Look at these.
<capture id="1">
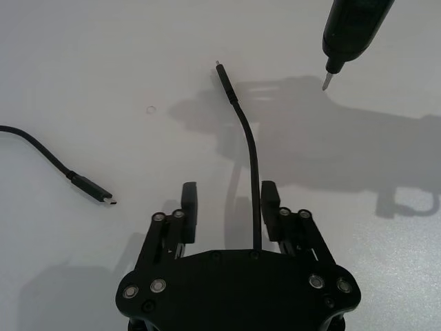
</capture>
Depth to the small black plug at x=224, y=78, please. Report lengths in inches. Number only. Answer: 9.1
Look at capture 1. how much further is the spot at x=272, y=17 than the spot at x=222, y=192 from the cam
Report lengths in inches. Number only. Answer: 4.1
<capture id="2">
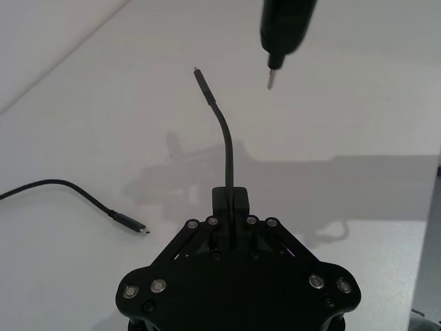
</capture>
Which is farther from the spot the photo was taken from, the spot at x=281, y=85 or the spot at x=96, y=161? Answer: spot at x=281, y=85
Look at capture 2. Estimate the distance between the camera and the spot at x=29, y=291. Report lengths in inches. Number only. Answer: 8.1
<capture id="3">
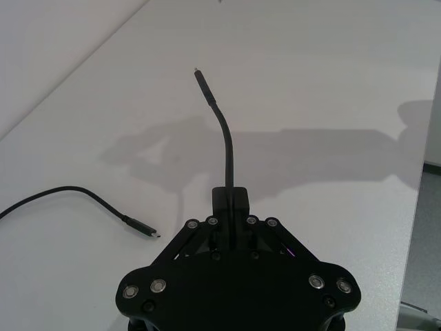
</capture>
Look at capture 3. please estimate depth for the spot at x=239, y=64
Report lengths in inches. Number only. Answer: 17.5
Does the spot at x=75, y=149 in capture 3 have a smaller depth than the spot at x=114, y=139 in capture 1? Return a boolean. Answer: False
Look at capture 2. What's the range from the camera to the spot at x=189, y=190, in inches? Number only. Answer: 10.4
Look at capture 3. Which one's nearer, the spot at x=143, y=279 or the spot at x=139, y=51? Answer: spot at x=143, y=279
